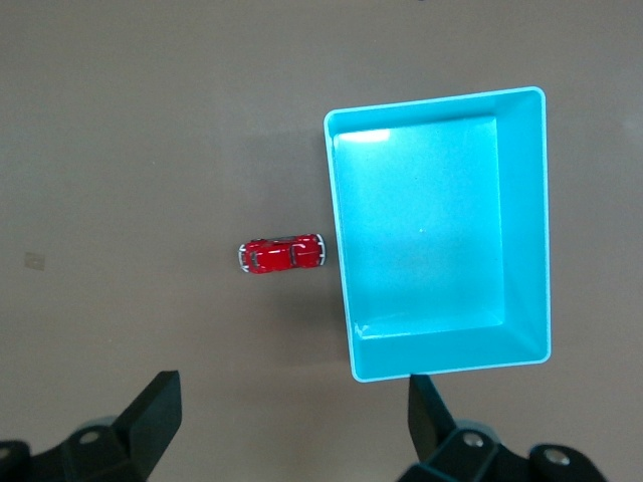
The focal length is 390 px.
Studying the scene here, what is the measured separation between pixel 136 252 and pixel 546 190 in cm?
53.0

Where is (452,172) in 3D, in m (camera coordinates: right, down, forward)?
(0.174, -0.095, 0.525)

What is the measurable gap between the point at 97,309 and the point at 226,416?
0.803 ft

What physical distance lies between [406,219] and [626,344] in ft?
1.227

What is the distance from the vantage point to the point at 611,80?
505 millimetres

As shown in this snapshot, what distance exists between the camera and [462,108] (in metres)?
0.461

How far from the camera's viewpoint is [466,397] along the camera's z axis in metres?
0.574

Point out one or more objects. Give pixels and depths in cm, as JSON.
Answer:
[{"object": "box", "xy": [421, 231], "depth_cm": 53.7}, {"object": "toy", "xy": [282, 252], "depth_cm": 50.5}]

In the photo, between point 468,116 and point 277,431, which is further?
point 277,431

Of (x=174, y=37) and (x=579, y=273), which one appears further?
(x=579, y=273)

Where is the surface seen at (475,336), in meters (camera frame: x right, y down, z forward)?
(0.210, 0.130, 0.535)

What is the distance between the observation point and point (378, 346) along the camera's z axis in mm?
541

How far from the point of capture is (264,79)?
20.02 inches

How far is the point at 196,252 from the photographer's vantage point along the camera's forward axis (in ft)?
1.787

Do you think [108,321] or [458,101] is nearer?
[458,101]

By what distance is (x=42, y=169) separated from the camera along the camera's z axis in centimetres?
52.8

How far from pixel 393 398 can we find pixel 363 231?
254 mm

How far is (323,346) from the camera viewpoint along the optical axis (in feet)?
1.852
